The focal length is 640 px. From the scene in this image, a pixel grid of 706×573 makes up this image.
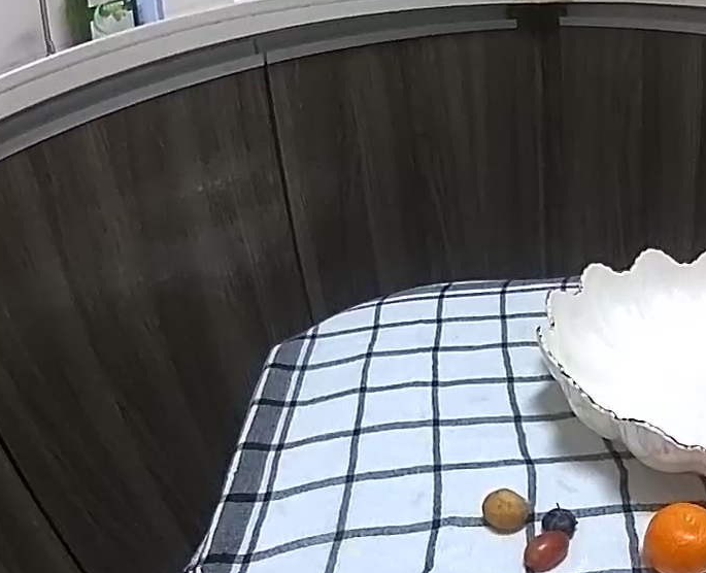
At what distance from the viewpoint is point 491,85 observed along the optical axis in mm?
861

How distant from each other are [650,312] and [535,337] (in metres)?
0.106

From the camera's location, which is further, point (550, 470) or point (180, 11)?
point (180, 11)

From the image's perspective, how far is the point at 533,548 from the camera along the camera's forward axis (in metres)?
0.318

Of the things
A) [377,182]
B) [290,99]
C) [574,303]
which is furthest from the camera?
[377,182]

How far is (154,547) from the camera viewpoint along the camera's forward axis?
2.341ft

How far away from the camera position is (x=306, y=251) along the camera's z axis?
2.505ft

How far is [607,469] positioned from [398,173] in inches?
20.44

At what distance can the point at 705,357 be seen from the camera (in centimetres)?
46.8

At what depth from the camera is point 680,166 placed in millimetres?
760

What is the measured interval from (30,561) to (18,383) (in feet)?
0.678

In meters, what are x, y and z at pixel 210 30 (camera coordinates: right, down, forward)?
(-0.156, -0.265, 0.604)

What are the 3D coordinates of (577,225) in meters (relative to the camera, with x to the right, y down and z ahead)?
(0.341, -0.105, 0.946)

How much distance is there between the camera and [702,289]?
501 millimetres

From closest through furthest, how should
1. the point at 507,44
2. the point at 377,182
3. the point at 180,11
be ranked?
the point at 377,182
the point at 507,44
the point at 180,11

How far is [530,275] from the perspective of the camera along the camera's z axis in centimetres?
101.8

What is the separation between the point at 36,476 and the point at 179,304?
9.51 inches

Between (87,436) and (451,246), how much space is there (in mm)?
544

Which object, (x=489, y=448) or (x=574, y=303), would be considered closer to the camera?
(x=489, y=448)

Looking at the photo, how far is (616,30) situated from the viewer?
0.770 meters

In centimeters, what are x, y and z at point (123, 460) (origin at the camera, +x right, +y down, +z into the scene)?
(-26.8, 17.6, 67.2)

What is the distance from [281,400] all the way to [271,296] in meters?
0.245

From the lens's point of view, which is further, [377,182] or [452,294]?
[377,182]
